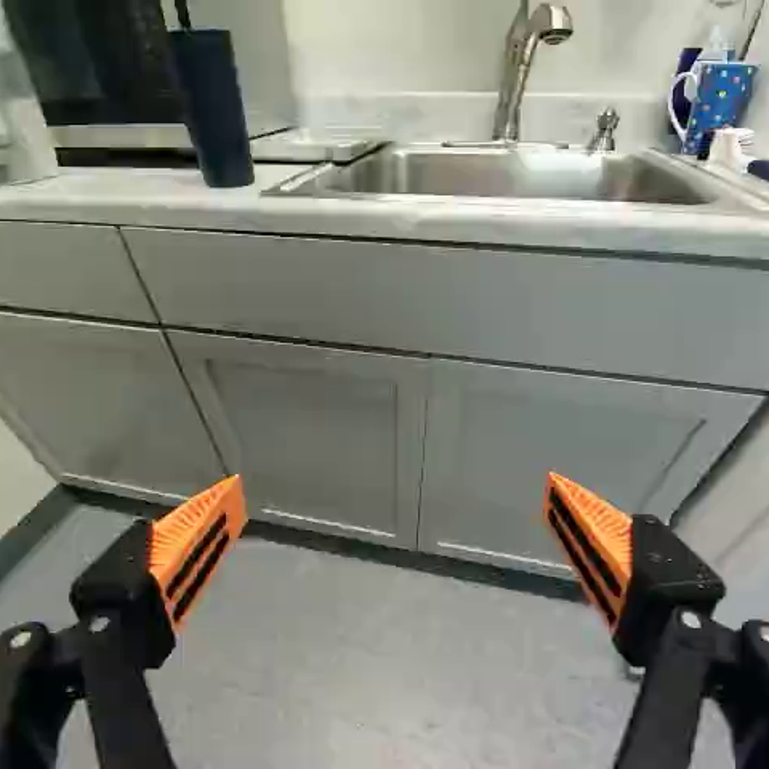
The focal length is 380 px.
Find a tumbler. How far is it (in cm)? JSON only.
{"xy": [212, 114], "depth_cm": 48.1}
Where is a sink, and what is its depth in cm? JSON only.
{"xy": [523, 175], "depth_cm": 78.4}
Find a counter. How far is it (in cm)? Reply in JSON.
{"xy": [88, 199], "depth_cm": 51.7}
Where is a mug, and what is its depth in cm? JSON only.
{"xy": [723, 98], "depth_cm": 63.3}
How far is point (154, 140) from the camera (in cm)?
63.1
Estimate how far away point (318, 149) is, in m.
0.660
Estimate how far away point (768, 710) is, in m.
0.085
